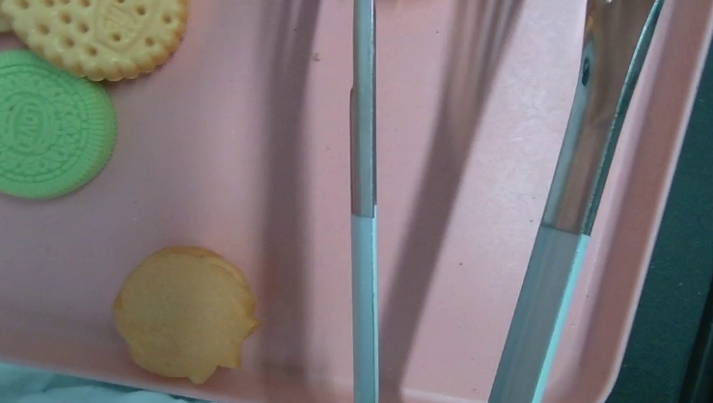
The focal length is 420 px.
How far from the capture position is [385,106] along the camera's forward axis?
131 millimetres

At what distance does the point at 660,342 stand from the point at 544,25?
0.12m

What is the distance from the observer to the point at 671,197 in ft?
0.46

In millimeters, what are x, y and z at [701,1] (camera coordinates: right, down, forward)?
(105, -61, 124)

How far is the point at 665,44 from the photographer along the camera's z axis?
0.430ft

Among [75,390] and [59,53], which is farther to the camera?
[75,390]

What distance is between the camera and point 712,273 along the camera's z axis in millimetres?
143

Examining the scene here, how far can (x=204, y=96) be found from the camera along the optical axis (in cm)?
13.0

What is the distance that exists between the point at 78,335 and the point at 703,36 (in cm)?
21.4

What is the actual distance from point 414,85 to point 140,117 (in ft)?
0.28

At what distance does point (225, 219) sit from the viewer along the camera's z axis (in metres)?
0.13

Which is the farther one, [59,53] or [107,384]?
[107,384]

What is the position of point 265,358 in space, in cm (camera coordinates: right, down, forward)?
(-2.9, 5.1, 13.7)

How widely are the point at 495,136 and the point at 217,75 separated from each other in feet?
0.29

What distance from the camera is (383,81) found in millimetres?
131

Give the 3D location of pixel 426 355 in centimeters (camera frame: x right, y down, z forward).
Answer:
(2.3, 5.1, 13.9)

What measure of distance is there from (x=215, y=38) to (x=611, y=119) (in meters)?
0.11

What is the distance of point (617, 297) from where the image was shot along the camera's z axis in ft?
0.44

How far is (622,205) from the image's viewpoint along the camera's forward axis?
135 millimetres

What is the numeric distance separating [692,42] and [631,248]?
0.07 meters
